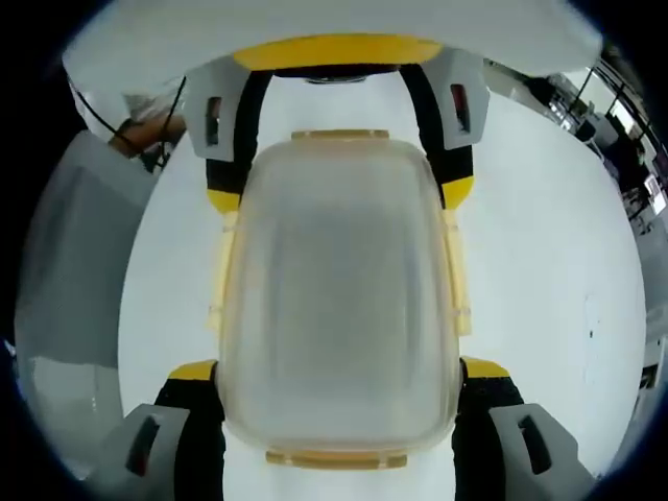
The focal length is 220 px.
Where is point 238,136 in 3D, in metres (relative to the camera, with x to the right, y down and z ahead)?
(-0.044, -0.054, 0.081)

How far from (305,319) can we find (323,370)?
0.098 ft

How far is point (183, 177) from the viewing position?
21.5 centimetres

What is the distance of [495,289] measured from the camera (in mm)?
157

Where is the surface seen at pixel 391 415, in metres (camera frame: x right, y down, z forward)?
(0.028, 0.082, 0.089)

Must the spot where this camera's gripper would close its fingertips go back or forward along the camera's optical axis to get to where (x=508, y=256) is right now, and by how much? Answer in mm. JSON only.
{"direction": "forward", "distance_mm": 40}

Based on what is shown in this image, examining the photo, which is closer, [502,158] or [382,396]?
[382,396]

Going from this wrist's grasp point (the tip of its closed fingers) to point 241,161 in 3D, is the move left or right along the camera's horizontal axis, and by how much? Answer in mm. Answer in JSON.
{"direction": "left", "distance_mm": 59}

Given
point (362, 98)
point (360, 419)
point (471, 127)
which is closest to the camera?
point (471, 127)

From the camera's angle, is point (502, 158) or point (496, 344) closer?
point (496, 344)

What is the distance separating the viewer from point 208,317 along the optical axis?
0.516ft

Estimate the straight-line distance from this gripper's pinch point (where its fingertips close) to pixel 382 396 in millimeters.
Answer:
37

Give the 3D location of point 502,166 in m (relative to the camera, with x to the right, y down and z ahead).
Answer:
(0.213, -0.117, 0.209)

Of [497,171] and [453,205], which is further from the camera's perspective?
[497,171]

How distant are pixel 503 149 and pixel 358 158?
25.2cm

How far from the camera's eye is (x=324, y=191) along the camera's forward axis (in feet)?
0.468

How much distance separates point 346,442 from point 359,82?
42.0 centimetres

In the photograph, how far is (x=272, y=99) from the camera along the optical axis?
26.3cm

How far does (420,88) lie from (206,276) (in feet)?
0.658

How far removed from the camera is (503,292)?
0.156 m

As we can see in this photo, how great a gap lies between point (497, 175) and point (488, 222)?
3.16 inches

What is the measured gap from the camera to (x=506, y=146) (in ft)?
0.738

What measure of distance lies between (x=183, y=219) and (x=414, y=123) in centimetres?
29.6

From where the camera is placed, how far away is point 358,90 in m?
0.264

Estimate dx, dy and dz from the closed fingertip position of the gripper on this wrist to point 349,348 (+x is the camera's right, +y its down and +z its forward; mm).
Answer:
(-5, -6, -15)

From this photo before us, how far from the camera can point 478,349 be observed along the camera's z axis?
0.464 feet

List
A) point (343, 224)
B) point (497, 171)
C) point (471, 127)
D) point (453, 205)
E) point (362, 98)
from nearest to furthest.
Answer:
point (471, 127) → point (453, 205) → point (343, 224) → point (497, 171) → point (362, 98)
